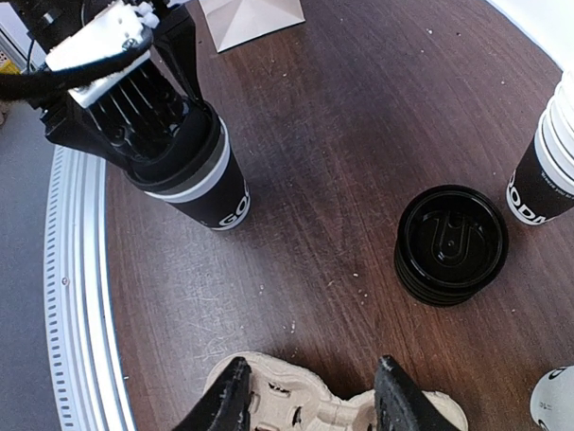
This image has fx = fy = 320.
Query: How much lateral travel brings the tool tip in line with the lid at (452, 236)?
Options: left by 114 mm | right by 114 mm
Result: right by 114 mm
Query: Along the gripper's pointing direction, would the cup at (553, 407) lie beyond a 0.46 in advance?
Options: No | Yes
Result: Yes
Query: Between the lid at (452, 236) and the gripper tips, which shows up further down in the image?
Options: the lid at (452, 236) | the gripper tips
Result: the gripper tips
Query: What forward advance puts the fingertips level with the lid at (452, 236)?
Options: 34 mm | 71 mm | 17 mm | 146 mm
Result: 146 mm
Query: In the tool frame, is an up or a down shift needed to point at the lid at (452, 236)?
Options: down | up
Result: down
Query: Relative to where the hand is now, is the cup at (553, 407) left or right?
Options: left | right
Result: right
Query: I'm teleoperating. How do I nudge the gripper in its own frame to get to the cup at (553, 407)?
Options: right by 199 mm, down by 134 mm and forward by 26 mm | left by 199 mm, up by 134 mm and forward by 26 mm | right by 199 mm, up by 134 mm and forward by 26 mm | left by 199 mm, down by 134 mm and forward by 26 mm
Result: right by 199 mm, down by 134 mm and forward by 26 mm
